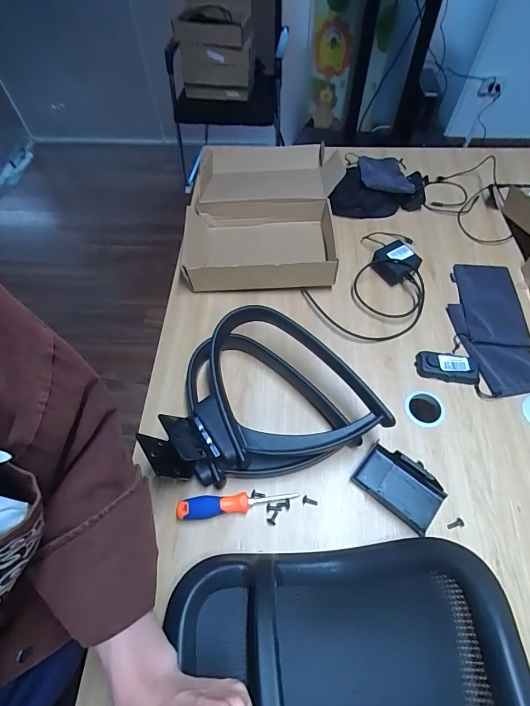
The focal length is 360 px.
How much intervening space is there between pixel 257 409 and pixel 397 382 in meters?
0.263

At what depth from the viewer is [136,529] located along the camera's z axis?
32.1 cm

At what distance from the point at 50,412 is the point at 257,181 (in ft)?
3.067

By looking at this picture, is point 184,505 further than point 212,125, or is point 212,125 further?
point 212,125

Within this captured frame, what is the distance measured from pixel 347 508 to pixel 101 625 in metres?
0.381

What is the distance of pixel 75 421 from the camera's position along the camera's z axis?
296mm

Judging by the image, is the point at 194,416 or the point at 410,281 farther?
the point at 410,281

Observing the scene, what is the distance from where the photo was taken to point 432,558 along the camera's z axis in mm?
452

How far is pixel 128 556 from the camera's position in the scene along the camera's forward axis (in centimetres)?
31.0

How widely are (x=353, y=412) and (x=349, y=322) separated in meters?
0.217

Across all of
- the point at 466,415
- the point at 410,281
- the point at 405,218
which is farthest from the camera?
the point at 405,218

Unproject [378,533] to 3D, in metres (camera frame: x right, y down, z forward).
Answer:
(0.170, 0.271, 0.546)

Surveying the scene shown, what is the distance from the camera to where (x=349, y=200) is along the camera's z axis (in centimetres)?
87.1

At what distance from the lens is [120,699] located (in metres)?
0.266

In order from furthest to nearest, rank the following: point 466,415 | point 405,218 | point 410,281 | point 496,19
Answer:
point 496,19 → point 405,218 → point 410,281 → point 466,415

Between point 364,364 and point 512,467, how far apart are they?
11.36 inches

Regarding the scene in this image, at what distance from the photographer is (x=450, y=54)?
1.862 metres

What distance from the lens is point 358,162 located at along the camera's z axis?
39.36 inches

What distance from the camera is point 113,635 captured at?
286 mm

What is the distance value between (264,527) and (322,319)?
1.338ft

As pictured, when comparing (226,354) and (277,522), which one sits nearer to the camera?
(277,522)

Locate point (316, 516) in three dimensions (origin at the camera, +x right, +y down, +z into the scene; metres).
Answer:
(0.079, 0.252, 0.561)

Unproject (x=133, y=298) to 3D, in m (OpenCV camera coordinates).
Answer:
(-0.667, -0.276, 1.847)
